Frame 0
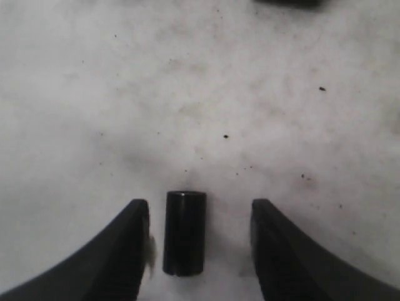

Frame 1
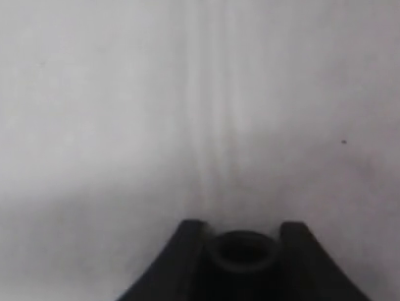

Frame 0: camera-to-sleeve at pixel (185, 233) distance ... 13 centimetres
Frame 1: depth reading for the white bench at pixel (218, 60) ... 11 centimetres
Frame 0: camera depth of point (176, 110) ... 15 centimetres
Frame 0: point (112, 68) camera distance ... 16 centimetres
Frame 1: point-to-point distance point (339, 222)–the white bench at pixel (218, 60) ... 5 centimetres
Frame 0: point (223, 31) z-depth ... 15 centimetres
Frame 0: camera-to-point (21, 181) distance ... 16 centimetres
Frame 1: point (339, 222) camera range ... 12 centimetres
